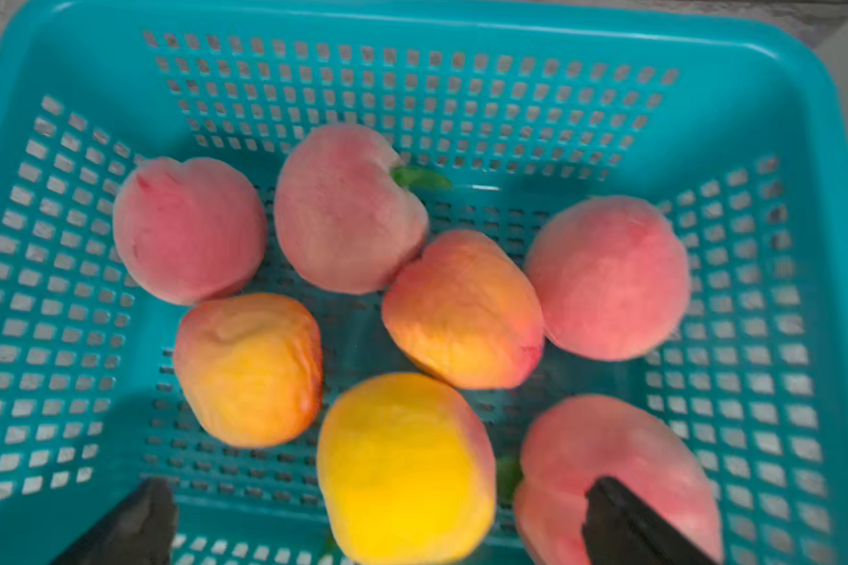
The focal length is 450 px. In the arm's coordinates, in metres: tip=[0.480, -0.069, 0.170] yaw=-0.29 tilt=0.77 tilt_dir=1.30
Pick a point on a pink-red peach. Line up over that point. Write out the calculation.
Pink-red peach: at (189, 221)
Spot straight below the gripper: (385, 456)
Error right in the image ≈ -0.092 m
Error up in the image ≈ 0.096 m
Image right, in the arm's axes = (cos(yaw), sin(yaw)) = (cos(-0.29), sin(-0.29)) = (0.958, -0.286)
Image up, in the arm's axes = (-sin(yaw), cos(yaw)) = (0.286, 0.958)
Move = error right * image right + error up * image up = -0.092 * (0.958, -0.286) + 0.096 * (0.286, 0.958) = (-0.061, 0.118) m
Goal = tip + move = (0.480, -0.069) + (-0.061, 0.118) = (0.419, 0.049) m
Length of the move = sqrt((-0.061)^2 + 0.118^2) = 0.133 m
Already lined up (within 0.02 m)? 0.133 >= 0.02, so no
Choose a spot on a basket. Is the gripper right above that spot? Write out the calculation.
Basket: at (21, 410)
Spot straight below the gripper: (385, 456)
Error right in the image ≈ -0.168 m
Error up in the image ≈ 0.016 m
Image right, in the arm's axes = (cos(yaw), sin(yaw)) = (cos(-0.29), sin(-0.29)) = (0.958, -0.286)
Image up, in the arm's axes = (-sin(yaw), cos(yaw)) = (0.286, 0.958)
Move = error right * image right + error up * image up = -0.168 * (0.958, -0.286) + 0.016 * (0.286, 0.958) = (-0.156, 0.063) m
Goal = tip + move = (0.480, -0.069) + (-0.156, 0.063) = (0.324, -0.006) m
Length of the move = sqrt((-0.156)^2 + 0.063^2) = 0.168 m
Lined up (within 0.02 m)? 0.168 >= 0.02, so no
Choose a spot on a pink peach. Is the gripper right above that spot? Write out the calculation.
Pink peach: at (349, 219)
Spot straight below the gripper: (385, 456)
Error right in the image ≈ -0.016 m
Error up in the image ≈ 0.092 m
Image right, in the arm's axes = (cos(yaw), sin(yaw)) = (cos(-0.29), sin(-0.29)) = (0.958, -0.286)
Image up, in the arm's axes = (-sin(yaw), cos(yaw)) = (0.286, 0.958)
Move = error right * image right + error up * image up = -0.016 * (0.958, -0.286) + 0.092 * (0.286, 0.958) = (0.011, 0.093) m
Goal = tip + move = (0.480, -0.069) + (0.011, 0.093) = (0.491, 0.024) m
Length of the move = sqrt(0.011^2 + 0.093^2) = 0.094 m
Lined up (within 0.02 m)? 0.094 >= 0.02, so no
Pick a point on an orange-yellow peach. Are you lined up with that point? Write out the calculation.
Orange-yellow peach: at (460, 302)
Spot straight below the gripper: (385, 456)
Error right in the image ≈ 0.033 m
Error up in the image ≈ 0.058 m
Image right, in the arm's axes = (cos(yaw), sin(yaw)) = (cos(-0.29), sin(-0.29)) = (0.958, -0.286)
Image up, in the arm's axes = (-sin(yaw), cos(yaw)) = (0.286, 0.958)
Move = error right * image right + error up * image up = 0.033 * (0.958, -0.286) + 0.058 * (0.286, 0.958) = (0.048, 0.046) m
Goal = tip + move = (0.480, -0.069) + (0.048, 0.046) = (0.528, -0.023) m
Length of the move = sqrt(0.048^2 + 0.046^2) = 0.066 m
Lined up (within 0.02 m)? 0.066 >= 0.02, so no
